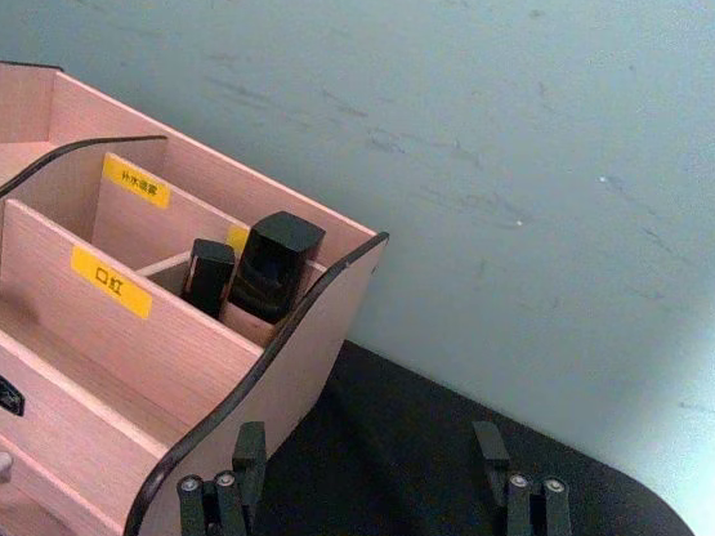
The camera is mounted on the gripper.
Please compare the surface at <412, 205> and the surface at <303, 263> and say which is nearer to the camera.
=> surface at <303, 263>
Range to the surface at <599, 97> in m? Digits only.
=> 0.341
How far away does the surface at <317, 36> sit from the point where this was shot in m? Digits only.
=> 0.374
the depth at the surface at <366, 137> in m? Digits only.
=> 0.390
